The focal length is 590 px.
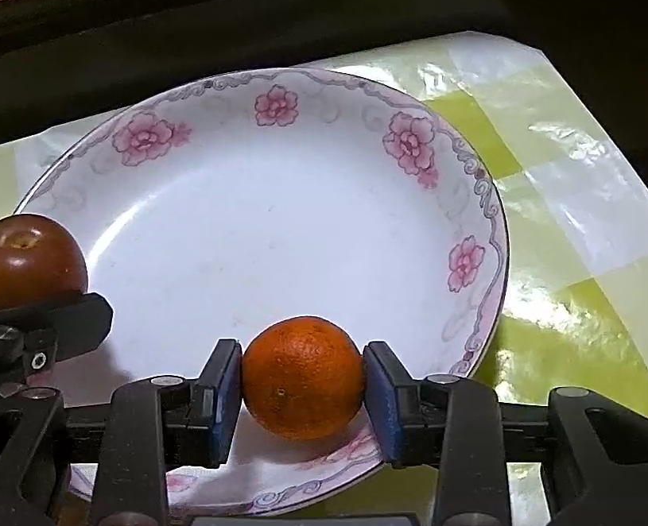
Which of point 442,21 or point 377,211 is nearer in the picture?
point 377,211

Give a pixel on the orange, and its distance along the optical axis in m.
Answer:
(303, 375), 0.132 m

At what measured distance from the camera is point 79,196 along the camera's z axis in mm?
227

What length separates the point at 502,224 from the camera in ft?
0.570

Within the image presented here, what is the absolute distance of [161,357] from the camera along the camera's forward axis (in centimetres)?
19.7

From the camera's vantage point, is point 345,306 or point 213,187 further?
point 213,187

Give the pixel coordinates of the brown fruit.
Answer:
(26,260)

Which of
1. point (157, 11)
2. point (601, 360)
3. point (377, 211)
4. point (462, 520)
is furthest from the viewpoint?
point (157, 11)

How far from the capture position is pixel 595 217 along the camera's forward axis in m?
0.209

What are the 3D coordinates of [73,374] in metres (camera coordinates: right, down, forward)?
(-0.087, 0.041, 0.192)

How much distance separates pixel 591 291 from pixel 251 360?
125mm

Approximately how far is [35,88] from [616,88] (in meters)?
0.337

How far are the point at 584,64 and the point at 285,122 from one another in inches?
7.39

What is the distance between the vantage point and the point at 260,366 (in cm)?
13.5

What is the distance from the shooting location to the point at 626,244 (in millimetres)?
200

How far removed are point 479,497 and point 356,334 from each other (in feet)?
0.415

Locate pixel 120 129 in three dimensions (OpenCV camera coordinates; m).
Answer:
(-0.087, -0.056, 0.236)

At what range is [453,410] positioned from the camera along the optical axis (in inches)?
3.56

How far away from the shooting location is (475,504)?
0.064 meters
